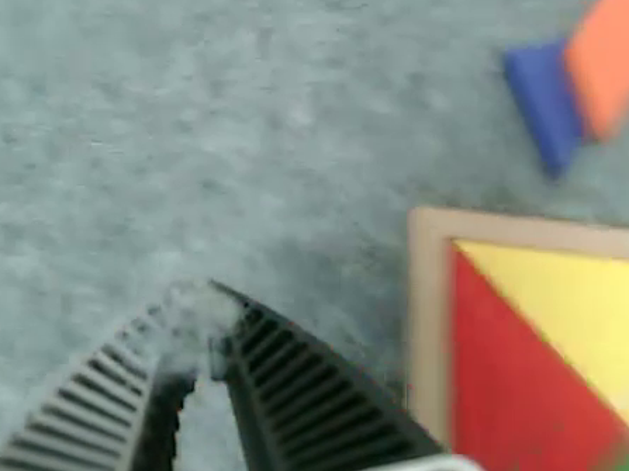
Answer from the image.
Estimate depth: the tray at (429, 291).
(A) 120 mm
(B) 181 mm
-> (B)
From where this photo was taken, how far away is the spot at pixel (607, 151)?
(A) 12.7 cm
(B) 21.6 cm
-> (B)
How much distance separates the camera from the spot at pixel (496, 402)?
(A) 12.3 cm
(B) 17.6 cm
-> (B)
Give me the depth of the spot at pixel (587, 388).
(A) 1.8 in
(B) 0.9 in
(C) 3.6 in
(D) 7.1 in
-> (D)
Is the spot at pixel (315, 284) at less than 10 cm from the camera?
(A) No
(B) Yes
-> (A)
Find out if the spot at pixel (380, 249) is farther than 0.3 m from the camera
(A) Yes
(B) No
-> (B)
